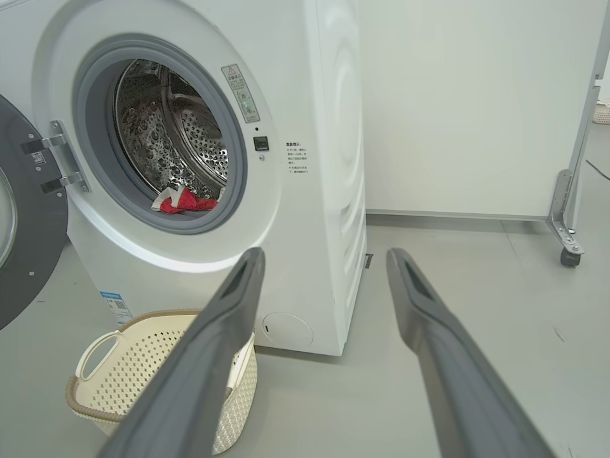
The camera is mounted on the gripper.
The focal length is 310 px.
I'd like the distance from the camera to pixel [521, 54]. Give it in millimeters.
759 millimeters
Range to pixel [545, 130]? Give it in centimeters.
82.1 centimeters
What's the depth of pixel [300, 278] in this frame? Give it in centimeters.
54.8 centimeters
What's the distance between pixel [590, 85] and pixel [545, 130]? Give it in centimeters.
13.3 centimeters
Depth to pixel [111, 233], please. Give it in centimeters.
64.2 centimeters
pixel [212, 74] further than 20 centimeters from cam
yep
